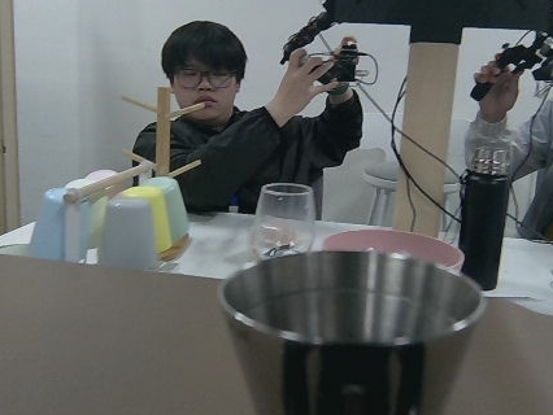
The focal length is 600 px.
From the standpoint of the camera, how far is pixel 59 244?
2.750 feet

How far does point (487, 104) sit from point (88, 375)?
924mm

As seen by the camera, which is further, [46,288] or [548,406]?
[46,288]

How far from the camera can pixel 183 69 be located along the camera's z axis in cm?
130.6

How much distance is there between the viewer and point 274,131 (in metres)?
1.235

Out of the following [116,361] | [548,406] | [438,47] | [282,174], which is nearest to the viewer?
[548,406]

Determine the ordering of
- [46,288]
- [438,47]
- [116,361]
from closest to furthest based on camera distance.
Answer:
[116,361]
[46,288]
[438,47]

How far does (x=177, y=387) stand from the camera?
0.531 meters

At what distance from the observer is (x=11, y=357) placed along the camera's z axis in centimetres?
57.7

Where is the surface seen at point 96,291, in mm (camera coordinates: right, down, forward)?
(-218, 101, 742)

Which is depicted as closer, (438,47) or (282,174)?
(438,47)

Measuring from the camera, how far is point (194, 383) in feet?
1.767

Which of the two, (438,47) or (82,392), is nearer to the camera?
(82,392)

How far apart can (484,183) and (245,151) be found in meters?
0.511

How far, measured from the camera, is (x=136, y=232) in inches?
33.60

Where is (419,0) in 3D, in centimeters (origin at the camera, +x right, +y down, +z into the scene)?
(23.5, -33.9, 97.4)

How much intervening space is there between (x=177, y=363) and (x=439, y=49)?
2.242 ft

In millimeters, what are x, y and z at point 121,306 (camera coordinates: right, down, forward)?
(-176, 112, 693)

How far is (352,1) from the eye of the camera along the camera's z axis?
1.021 meters

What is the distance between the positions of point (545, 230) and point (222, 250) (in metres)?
0.771

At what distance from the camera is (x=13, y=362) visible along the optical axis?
56.9 cm

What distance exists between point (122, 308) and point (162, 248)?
24.4 centimetres

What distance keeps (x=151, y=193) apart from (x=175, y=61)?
1.648 feet
